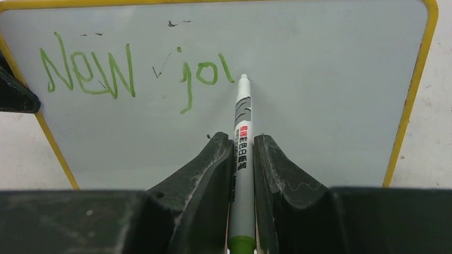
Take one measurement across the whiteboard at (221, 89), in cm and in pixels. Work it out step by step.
Real span ≈ 29.5 cm
Endpoints: (35, 93), (417, 86)
Span in the image = √((417 - 35)² + (93 - 86)²) = 382 px
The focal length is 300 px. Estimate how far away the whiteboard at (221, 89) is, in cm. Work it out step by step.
Distance = focal length · real span / span in the image = 300 · 29.5 / 382 = 23.2 cm
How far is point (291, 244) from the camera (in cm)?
5.3
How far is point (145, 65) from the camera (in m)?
0.22
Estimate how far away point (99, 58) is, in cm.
22.0
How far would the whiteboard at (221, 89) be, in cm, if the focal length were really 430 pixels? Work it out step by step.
Distance = focal length · real span / span in the image = 430 · 29.5 / 382 = 33.2 cm
